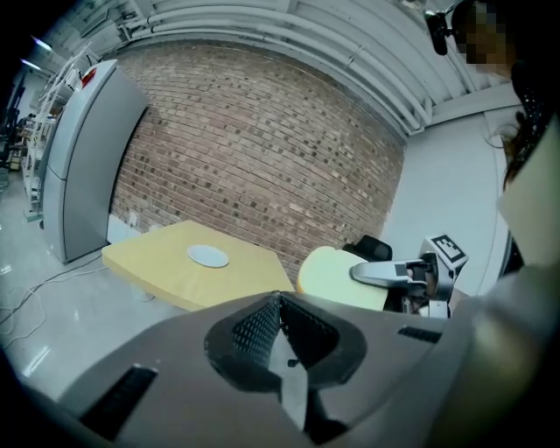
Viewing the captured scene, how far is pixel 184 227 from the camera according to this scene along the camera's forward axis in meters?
0.623

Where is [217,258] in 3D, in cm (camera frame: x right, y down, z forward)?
(-24.3, 13.3, 47.6)

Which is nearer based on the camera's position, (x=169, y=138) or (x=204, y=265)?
(x=204, y=265)

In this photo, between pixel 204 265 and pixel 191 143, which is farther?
pixel 191 143

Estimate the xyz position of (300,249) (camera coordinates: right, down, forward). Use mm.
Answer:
(182, 226, 1152)

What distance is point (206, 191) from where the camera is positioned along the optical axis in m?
0.951

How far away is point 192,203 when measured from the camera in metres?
0.948

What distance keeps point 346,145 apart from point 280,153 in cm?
64.9

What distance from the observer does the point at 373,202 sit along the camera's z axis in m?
1.203

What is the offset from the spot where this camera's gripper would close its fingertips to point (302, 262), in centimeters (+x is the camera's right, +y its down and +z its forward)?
(19.6, 29.2, 106.5)

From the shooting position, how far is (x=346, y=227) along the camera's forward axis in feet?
3.911

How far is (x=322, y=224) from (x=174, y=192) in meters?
1.300

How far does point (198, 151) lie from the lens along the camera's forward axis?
89.0 centimetres

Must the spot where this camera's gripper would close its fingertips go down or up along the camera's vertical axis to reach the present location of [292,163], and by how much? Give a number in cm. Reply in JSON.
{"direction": "up", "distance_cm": 55.6}

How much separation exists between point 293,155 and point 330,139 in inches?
15.72

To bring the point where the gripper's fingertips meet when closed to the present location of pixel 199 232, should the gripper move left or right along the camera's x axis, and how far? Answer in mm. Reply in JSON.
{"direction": "left", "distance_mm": 458}

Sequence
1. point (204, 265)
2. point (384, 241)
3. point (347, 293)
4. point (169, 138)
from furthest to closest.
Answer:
point (384, 241) → point (169, 138) → point (204, 265) → point (347, 293)

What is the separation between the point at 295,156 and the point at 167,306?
1.185m

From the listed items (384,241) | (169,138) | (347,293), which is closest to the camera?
(347,293)

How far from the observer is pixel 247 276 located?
0.465m

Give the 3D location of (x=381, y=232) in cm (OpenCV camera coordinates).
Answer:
(115.5, 8.9, 128.1)

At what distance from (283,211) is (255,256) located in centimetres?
50.2

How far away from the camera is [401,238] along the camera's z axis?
1.062 m

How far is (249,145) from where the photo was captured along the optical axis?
947mm

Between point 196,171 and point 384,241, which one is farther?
point 384,241

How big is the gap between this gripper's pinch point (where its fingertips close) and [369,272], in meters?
0.125

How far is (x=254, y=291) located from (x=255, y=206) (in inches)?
29.13
